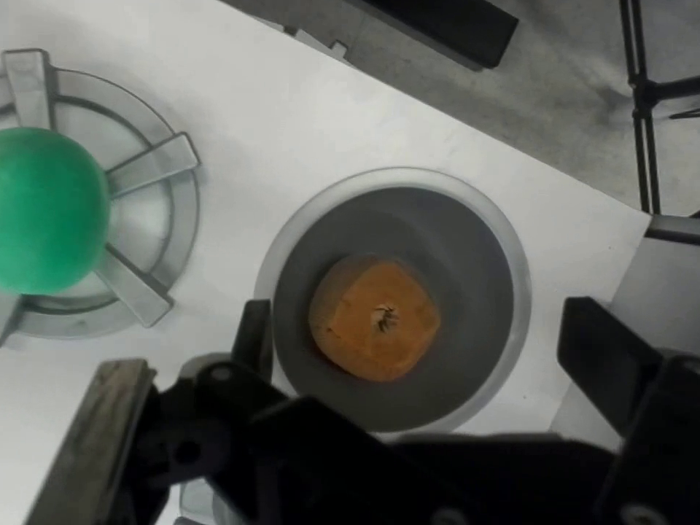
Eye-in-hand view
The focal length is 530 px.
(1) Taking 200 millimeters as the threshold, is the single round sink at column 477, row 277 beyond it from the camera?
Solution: yes
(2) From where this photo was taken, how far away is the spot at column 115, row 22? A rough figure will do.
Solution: The spot at column 115, row 22 has a depth from the camera of 263 millimeters.
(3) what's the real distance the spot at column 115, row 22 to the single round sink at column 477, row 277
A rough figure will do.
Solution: As the crow flies, the spot at column 115, row 22 to the single round sink at column 477, row 277 is 243 millimeters.
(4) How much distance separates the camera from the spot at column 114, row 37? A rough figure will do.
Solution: The spot at column 114, row 37 sits 264 millimeters from the camera.
